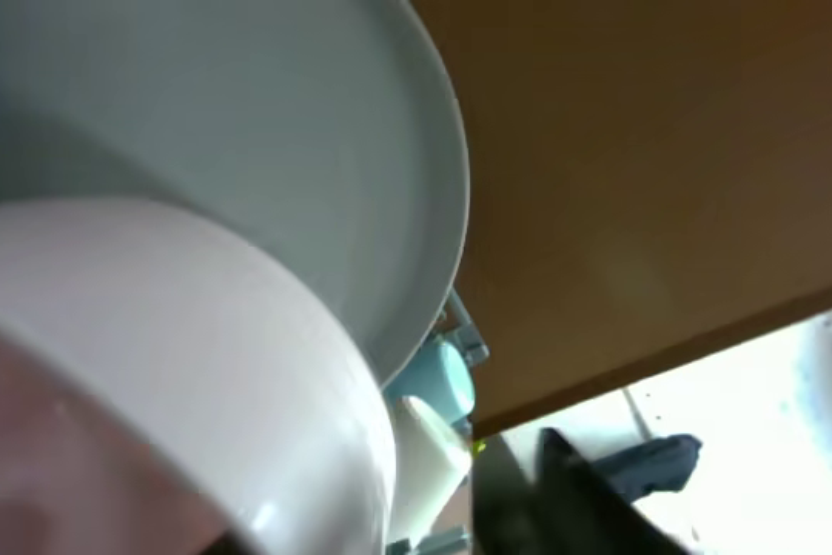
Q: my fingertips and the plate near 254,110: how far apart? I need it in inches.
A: 4.8 in
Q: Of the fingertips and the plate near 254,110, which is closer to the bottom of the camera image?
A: the fingertips
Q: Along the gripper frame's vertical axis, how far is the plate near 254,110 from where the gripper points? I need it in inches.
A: 2.0 in up
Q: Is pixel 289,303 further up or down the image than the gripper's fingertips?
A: up
